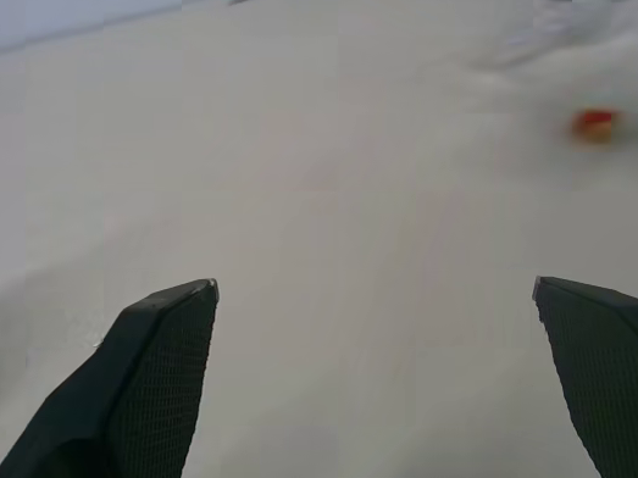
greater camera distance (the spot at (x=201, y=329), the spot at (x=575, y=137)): The spot at (x=575, y=137).
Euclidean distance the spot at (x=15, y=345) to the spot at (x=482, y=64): 39.9 cm.
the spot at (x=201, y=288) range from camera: 9.5 cm.
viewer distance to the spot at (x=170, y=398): 7.5 cm.
